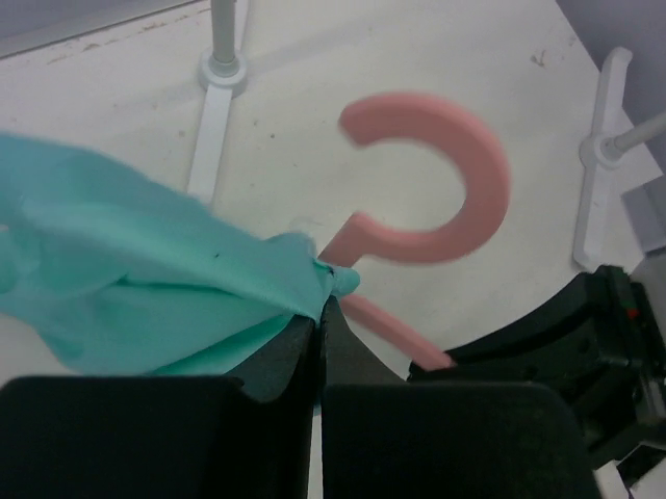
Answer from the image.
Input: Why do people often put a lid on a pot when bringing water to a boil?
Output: A lid traps heat and steam, so the water boils sooner.
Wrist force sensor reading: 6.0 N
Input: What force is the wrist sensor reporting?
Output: 6.0 N
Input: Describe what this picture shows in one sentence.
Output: Black gripper fingers hold a teal cloth beside a pink hook-shaped object above a scuffed white surface, with another black gripper at the right.
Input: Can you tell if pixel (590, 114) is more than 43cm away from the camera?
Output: Yes.
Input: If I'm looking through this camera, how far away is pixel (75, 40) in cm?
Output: Roughly 48.8cm.
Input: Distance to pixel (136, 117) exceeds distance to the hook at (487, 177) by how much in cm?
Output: Roughly 34.2cm.
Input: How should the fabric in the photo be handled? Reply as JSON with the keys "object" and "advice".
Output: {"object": "teal cloth", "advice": "Grip it firmly but gently, and move it slowly so it does not snag or tear."}
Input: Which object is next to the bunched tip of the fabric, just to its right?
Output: The pink hook-shaped object is next to the tip of the teal cloth.
